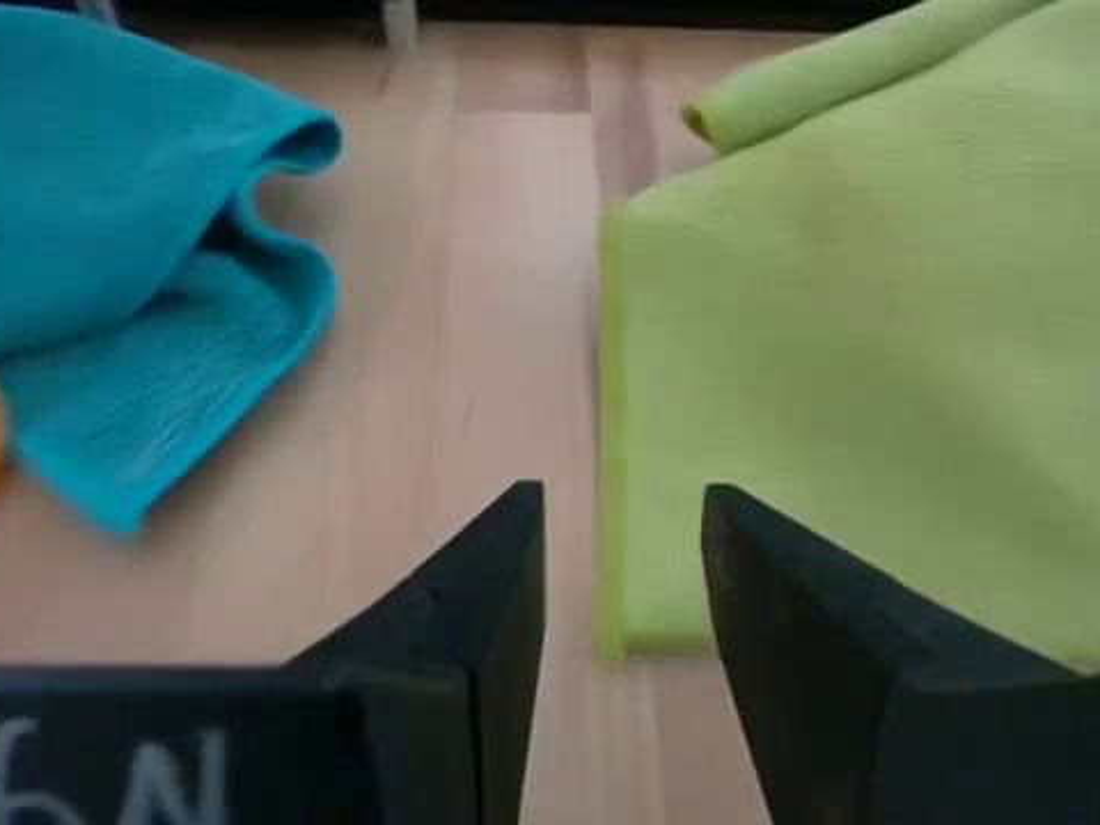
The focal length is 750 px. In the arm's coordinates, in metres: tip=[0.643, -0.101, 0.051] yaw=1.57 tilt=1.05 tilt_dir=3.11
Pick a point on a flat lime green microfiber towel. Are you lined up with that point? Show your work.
Flat lime green microfiber towel: at (922, 321)
Spot straight below the gripper: (594, 667)
Offset right in the picture ≈ 0.074 m
Offset up in the picture ≈ 0.068 m
Picture right, in the arm's axes = (cos(yaw), sin(yaw)) = (cos(1.57), sin(1.57)) = (0.001, 1.000)
Picture up, in the arm's axes = (-sin(yaw), cos(yaw)) = (-1.000, 0.001)
Move = offset right · picture right + offset up · picture up = 0.074 · (0.001, 1.000) + 0.068 · (-1.000, 0.001) = (-0.068, 0.074) m
Target = tip + move = (0.643, -0.101) + (-0.068, 0.074) = (0.575, -0.027) m
Distance to move = √((-0.068)² + 0.074²) = 0.100 m
Lined up (within 0.02 m)? 0.100 ≥ 0.02, so no
